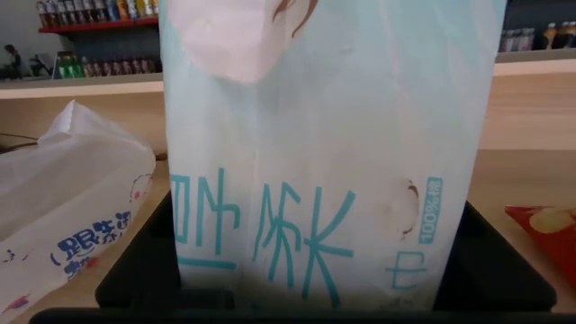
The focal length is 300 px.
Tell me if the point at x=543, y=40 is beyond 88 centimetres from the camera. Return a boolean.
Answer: true
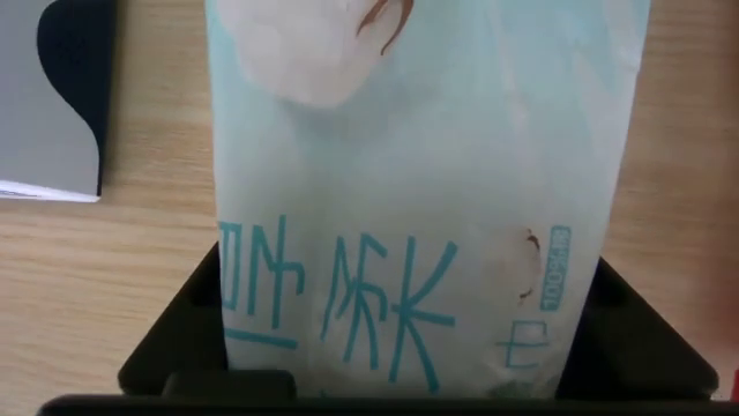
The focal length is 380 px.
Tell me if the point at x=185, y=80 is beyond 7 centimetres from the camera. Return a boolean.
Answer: true
